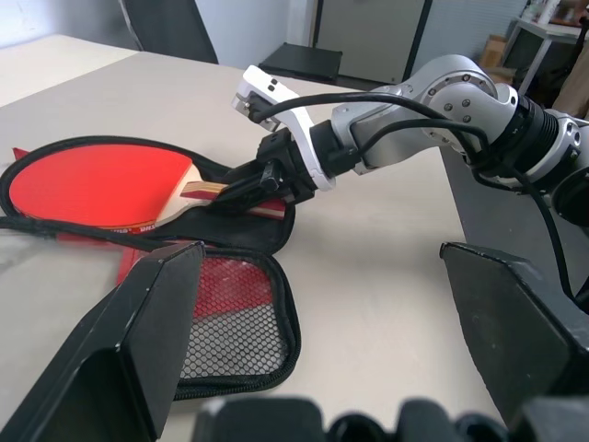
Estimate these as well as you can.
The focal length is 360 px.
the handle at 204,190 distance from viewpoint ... 332 millimeters.
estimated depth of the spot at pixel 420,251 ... 346 millimeters.
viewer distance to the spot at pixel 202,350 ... 229 millimeters.
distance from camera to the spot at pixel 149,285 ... 69 millimeters.
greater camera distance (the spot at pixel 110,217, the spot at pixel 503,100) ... The spot at pixel 110,217.
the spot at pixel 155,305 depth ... 69 millimeters.
